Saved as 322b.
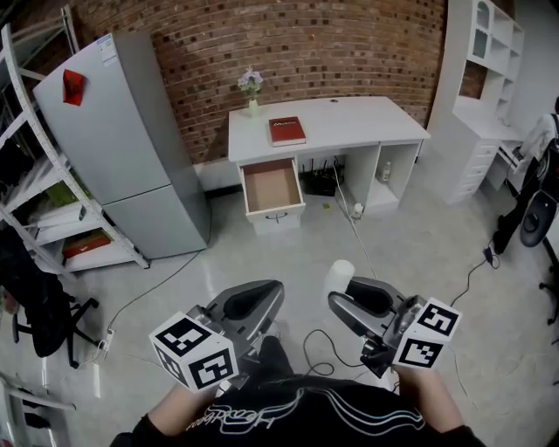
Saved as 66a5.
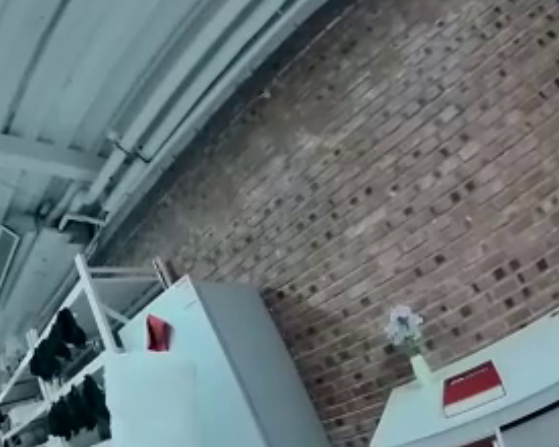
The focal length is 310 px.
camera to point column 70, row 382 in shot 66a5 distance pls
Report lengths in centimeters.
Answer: 133
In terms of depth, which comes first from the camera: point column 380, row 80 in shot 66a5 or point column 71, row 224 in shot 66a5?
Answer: point column 380, row 80 in shot 66a5
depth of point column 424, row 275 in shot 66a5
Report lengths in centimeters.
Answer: 145
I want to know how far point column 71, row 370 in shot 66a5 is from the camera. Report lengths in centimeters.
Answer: 142
